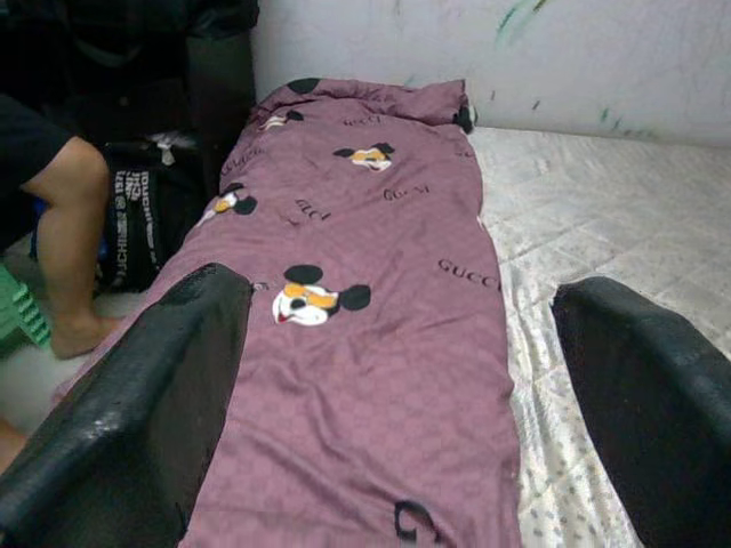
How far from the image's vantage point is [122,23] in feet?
2.862

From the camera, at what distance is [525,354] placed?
1.961ft

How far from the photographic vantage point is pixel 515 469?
0.447 m

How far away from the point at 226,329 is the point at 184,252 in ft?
2.268

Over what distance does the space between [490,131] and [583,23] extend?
32.4 centimetres

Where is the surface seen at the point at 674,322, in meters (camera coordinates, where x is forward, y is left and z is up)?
(0.072, -0.048, -0.008)

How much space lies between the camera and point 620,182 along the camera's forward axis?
101.8cm

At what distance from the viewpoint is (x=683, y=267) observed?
767 mm

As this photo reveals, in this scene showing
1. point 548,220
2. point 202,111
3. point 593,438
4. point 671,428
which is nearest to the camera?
point 671,428

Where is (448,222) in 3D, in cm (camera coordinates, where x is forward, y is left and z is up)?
(79.2, -14.2, 8.5)

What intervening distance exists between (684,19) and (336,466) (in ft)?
4.206

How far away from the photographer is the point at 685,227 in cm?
87.1

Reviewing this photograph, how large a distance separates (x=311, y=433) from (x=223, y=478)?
9.1 centimetres

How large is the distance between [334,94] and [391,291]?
0.775 m

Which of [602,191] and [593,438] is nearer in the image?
[593,438]

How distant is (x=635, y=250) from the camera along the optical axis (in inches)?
31.58

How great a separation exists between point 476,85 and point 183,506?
1.323 metres

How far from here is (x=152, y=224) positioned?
1125 mm

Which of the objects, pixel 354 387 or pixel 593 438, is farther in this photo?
pixel 354 387

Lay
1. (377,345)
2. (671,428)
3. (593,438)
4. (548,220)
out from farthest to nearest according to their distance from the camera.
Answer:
(548,220) > (377,345) > (593,438) > (671,428)

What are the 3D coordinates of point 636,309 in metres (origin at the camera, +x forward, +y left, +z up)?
(0.078, -0.046, -0.006)

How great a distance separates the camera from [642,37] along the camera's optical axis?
3.691 feet

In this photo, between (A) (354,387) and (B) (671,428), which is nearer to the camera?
(B) (671,428)
